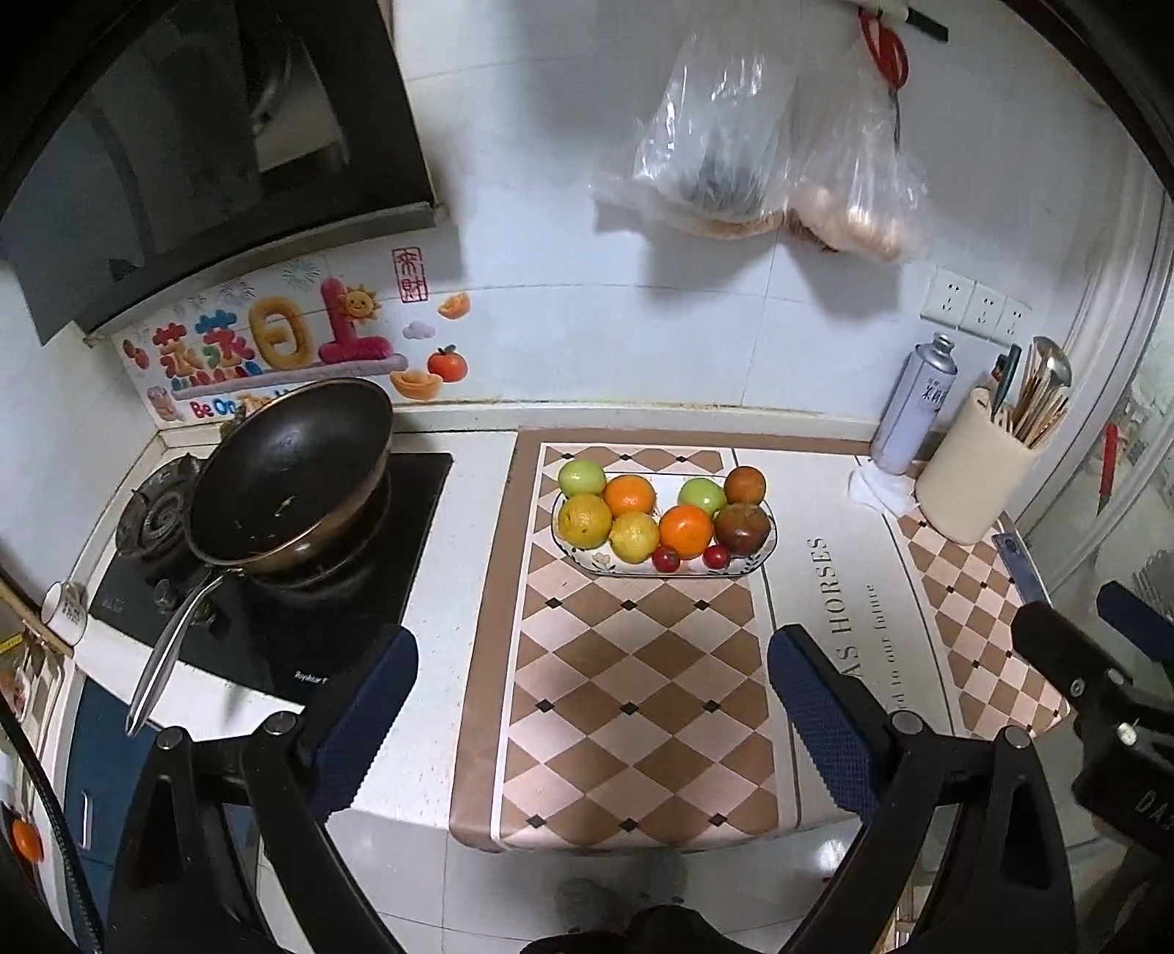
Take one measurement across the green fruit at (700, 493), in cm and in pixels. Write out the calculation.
Physical span ~ 5.7 cm
Edges: (682, 485), (725, 505)
Span in the image = sqrt((725 - 682)**2 + (505 - 485)**2) = 47 px
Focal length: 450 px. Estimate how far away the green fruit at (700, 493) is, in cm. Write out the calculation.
Distance = focal length * physical span / span in the image = 450 * 5.7 / 47 = 54.6 cm
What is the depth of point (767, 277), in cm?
49.9
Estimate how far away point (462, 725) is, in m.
0.39
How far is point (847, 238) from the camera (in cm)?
36.2
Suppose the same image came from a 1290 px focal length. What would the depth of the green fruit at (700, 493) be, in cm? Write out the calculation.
Distance = focal length * physical span / span in the image = 1290 * 5.7 / 47 = 156.4 cm
